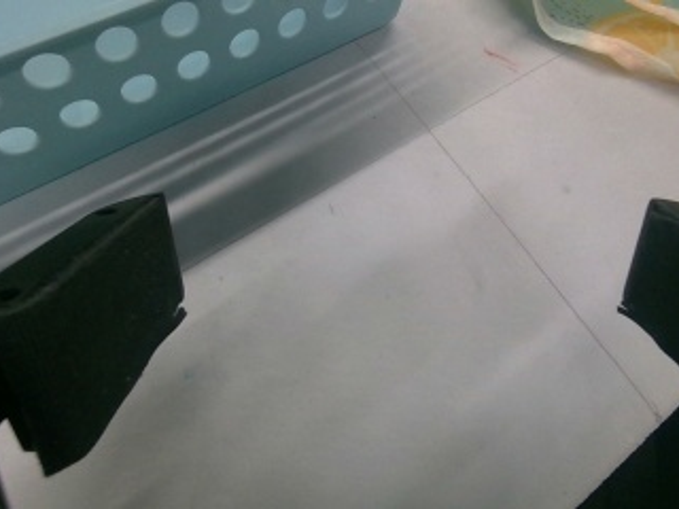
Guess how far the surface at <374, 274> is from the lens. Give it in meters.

approximately 0.131 m

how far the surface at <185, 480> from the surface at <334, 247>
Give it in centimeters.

approximately 6.9 cm

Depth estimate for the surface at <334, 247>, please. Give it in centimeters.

approximately 13.3 cm

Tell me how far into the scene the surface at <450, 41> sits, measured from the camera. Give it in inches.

approximately 6.3 in

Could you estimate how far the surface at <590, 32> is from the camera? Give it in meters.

approximately 0.165 m

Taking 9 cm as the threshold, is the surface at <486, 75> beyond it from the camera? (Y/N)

Y

